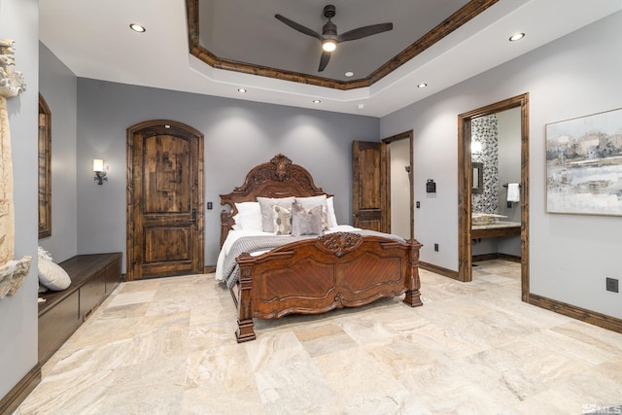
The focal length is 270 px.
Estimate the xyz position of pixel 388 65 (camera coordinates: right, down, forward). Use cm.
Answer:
(112, -205, 395)

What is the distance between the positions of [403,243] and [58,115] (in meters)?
4.34

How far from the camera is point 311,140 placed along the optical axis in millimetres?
4969

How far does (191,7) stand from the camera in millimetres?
2631

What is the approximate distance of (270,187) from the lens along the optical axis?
455 cm

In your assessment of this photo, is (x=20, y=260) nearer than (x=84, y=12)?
Yes

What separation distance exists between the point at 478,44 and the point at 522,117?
3.24 ft

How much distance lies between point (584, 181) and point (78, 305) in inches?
191

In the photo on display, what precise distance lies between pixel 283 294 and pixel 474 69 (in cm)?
362

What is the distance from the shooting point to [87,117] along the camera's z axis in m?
3.75

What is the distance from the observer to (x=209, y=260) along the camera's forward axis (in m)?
4.32

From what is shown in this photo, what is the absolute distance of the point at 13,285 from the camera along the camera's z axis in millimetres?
1491

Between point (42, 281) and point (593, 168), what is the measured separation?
4.87 m

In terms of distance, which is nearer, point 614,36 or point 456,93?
point 614,36

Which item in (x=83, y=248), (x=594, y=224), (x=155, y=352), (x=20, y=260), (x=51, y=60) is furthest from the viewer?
(x=83, y=248)

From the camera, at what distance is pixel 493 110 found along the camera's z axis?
3.44 m

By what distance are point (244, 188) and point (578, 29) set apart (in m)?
4.31

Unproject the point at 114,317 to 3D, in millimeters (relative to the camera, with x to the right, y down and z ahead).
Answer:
(-1972, 1101, 2732)

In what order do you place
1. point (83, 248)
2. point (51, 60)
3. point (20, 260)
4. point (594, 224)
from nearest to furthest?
point (20, 260) → point (594, 224) → point (51, 60) → point (83, 248)

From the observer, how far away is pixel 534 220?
9.95 ft

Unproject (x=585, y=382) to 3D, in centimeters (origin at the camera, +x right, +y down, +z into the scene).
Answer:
(174, 111, 172)

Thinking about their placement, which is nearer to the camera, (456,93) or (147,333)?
(147,333)

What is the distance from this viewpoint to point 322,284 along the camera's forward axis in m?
2.61
